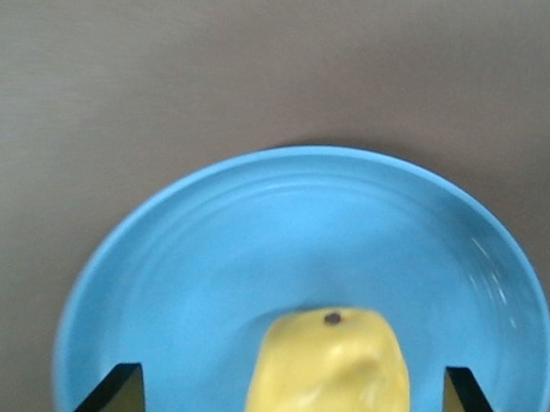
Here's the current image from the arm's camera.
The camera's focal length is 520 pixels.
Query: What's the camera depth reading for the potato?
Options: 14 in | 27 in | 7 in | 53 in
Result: 7 in
